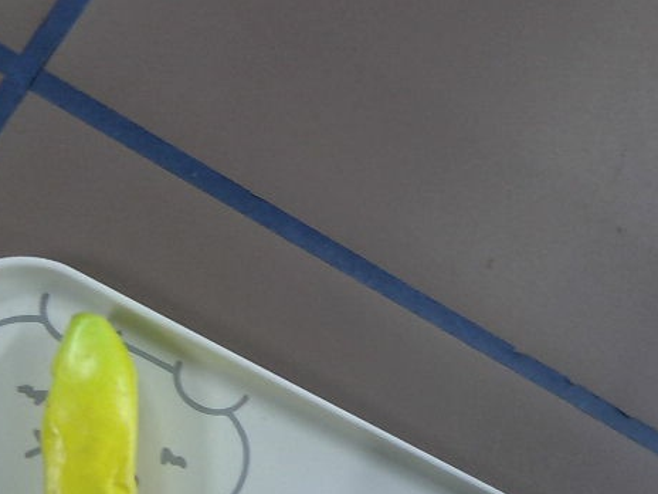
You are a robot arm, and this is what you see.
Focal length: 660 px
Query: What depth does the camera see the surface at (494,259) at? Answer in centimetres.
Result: ~29.8 centimetres
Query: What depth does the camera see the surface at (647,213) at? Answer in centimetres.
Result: ~32.7 centimetres
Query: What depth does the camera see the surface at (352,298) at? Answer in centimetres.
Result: ~27.4 centimetres
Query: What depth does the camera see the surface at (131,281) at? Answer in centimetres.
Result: ~24.8 centimetres
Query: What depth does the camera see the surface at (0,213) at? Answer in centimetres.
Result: ~23.7 centimetres
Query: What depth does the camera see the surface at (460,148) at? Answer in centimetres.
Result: ~30.0 centimetres
